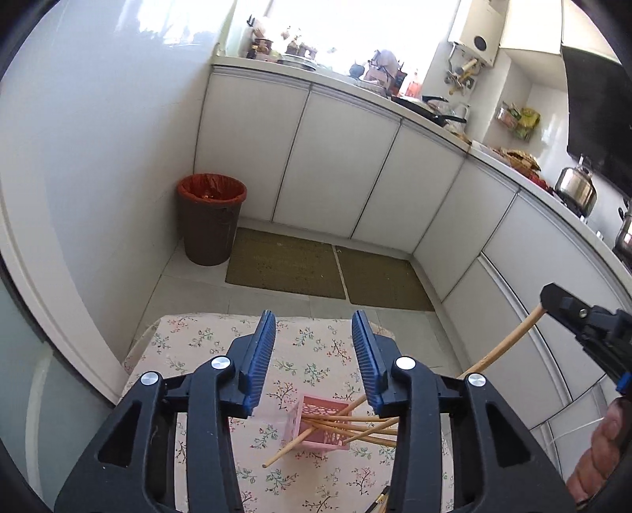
Q: What's the distance from my viewpoint to the pink slotted basket located at 320,427? (Unit: centimeters) Roughly is fine.
A: 28
Q: hey which is further back, the floral tablecloth located at 198,347 or the red liner located at 209,187
A: red liner
Q: State how much farther from the camera point 506,137 is than point 335,464. (Unit: centimeters) Roughly is fine.
A: 79
Q: I'd like to know the distance between point 335,464 and the pink slotted basket located at 320,427. (Unit: centimeters) Roughly is fine.
A: 11
Q: Is point 389,328 further away from the camera than point 389,281? (yes/no)
A: No.
